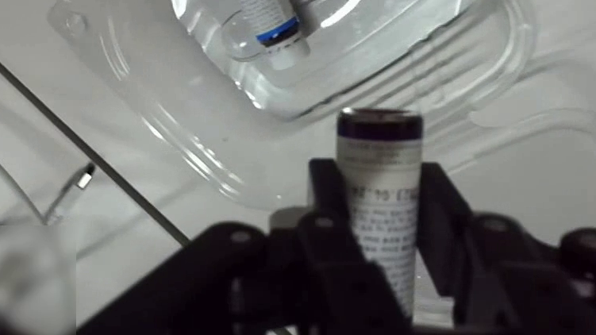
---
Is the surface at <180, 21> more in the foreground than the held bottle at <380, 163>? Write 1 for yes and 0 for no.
0
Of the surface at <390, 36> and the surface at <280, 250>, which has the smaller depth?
the surface at <280, 250>
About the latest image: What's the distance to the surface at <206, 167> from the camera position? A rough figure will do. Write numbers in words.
thirty-nine centimetres
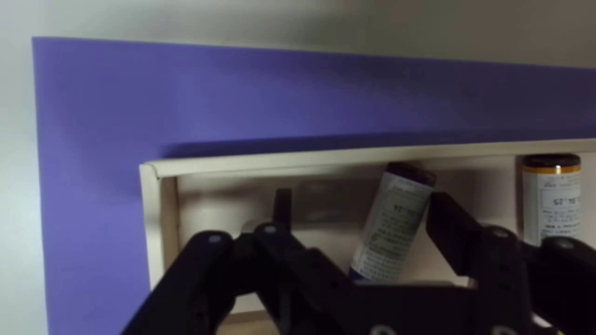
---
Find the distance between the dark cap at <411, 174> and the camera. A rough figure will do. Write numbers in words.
sixteen centimetres
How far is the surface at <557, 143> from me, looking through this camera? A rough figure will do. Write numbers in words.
seventeen centimetres
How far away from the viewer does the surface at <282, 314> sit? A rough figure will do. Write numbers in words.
ten centimetres
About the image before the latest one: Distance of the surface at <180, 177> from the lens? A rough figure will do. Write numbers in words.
forty centimetres
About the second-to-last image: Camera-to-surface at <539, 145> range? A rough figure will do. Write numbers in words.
thirty-four centimetres
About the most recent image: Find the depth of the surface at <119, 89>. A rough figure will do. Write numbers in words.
sixteen centimetres
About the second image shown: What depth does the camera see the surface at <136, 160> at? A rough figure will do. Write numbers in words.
sixteen centimetres
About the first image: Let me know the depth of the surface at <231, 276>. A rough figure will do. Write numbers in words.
eleven centimetres
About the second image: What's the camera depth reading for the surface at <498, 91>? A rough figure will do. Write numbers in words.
eighteen centimetres
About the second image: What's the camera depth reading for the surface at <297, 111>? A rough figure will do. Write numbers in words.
seventeen centimetres
